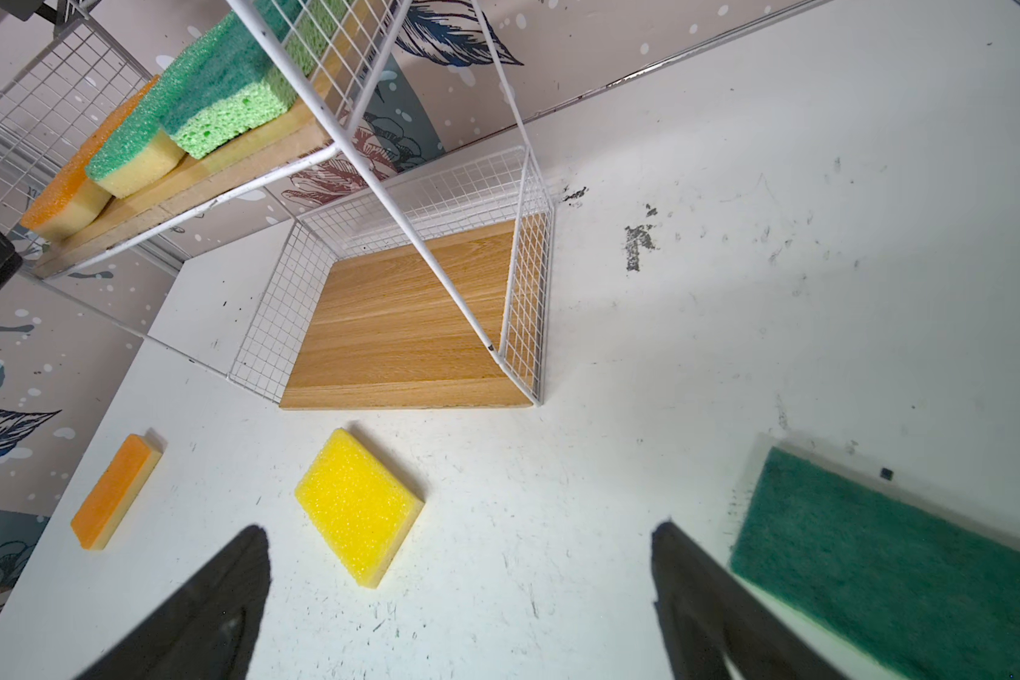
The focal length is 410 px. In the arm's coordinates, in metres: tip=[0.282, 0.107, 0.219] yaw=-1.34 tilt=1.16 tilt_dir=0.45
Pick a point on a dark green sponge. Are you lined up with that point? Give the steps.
Dark green sponge: pixel (888, 575)
Spot straight below the gripper: (610, 600)
Gap right in the image ~ 0.129 m
Gap up in the image ~ 0.004 m
Image right, in the arm's axes = (cos(yaw), sin(yaw)) = (cos(-1.34), sin(-1.34)) = (0.229, -0.973)
Image up, in the arm's axes = (-sin(yaw), cos(yaw)) = (0.973, 0.229)
Move = gap right * image right + gap up * image up = 0.129 * (0.229, -0.973) + 0.004 * (0.973, 0.229) = (0.033, -0.125) m
Target = tip + move = (0.282, 0.107) + (0.033, -0.125) = (0.315, -0.018) m
Length of the move = sqrt(0.033**2 + (-0.125)**2) = 0.129 m
Lined up (within 0.02 m)? 0.129 >= 0.02, so no
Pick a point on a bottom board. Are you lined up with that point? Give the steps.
Bottom board: pixel (402, 329)
Spot straight below the gripper: (610, 600)
Gap right in the image ~ -0.155 m
Gap up in the image ~ 0.220 m
Image right, in the arm's axes = (cos(yaw), sin(yaw)) = (cos(-1.34), sin(-1.34)) = (0.229, -0.973)
Image up, in the arm's axes = (-sin(yaw), cos(yaw)) = (0.973, 0.229)
Move = gap right * image right + gap up * image up = -0.155 * (0.229, -0.973) + 0.220 * (0.973, 0.229) = (0.179, 0.201) m
Target = tip + move = (0.282, 0.107) + (0.179, 0.201) = (0.461, 0.308) m
Length of the move = sqrt(0.179**2 + 0.201**2) = 0.269 m
Lined up (within 0.02 m)? 0.269 >= 0.02, so no
